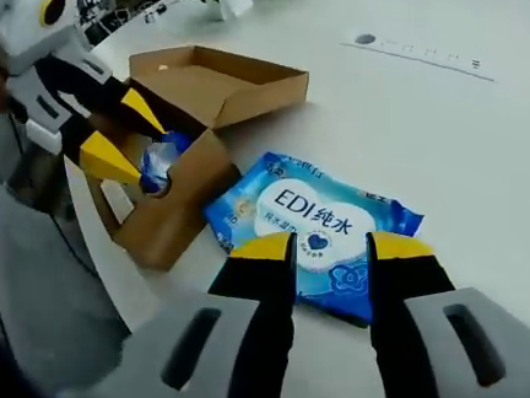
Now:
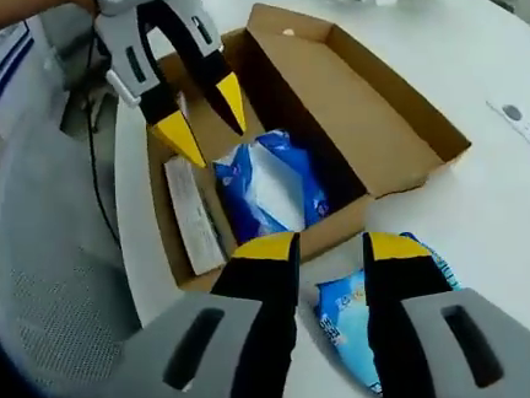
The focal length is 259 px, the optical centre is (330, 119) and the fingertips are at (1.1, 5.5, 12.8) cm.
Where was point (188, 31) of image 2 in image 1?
[82, 70]
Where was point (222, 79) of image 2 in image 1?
[124, 95]
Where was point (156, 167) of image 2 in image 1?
[96, 192]
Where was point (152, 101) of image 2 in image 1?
[71, 131]
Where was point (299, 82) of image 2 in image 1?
[178, 98]
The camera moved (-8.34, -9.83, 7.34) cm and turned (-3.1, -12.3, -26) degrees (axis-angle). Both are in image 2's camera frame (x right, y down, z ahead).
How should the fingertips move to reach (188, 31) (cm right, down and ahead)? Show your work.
In image 1: (82, 70)
Lens distortion: too large to triangulate
Estimated depth: about 16.5 cm
Right of the camera: about -10.6 cm
Down from the camera: about -6.6 cm
From the fingertips = (right, down, depth) - fingertips = (-10.6, -6.6, 16.5) - (1.1, 5.5, 12.8) = (-11.7, -12.1, 3.7) cm
Would the fingertips close on that exact spot? no
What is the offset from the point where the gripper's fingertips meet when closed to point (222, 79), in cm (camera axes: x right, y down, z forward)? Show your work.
In image 1: (124, 95)
Lens distortion: too large to triangulate
Estimated depth: about 18.6 cm
Right of the camera: about -8.3 cm
Down from the camera: about -3.1 cm
From the fingertips = (right, down, depth) - fingertips = (-8.3, -3.1, 18.6) - (1.1, 5.5, 12.8) = (-9.4, -8.6, 5.8) cm
Would the fingertips close on that exact spot? no
